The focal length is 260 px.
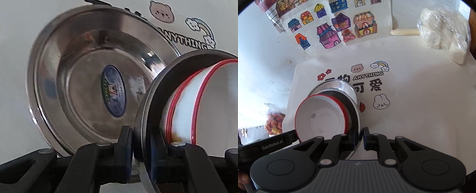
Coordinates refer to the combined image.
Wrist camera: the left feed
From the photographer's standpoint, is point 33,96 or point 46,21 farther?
point 46,21

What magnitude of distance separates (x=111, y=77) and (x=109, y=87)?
11 millimetres

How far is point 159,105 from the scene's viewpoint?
14.5 centimetres

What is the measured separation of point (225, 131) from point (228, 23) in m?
0.30

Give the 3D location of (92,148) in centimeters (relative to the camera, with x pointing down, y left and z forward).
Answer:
(2.0, 1.0, 10.1)

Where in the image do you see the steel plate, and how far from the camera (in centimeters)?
[154,95], 14.4 centimeters

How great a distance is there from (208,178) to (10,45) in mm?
211

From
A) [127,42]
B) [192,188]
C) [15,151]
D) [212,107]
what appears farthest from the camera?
[127,42]

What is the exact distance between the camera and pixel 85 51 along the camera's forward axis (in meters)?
0.25

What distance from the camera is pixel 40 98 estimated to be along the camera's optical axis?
0.20 metres

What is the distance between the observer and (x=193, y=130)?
130 millimetres

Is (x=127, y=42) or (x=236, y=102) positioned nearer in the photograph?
(x=236, y=102)

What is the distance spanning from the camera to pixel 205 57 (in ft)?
0.54

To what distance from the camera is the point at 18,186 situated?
0.07 meters

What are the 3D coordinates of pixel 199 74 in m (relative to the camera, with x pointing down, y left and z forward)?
(-0.012, -0.045, 0.144)

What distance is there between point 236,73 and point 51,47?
0.486 feet

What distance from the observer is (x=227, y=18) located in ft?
1.37

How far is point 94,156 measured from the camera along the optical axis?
0.10m
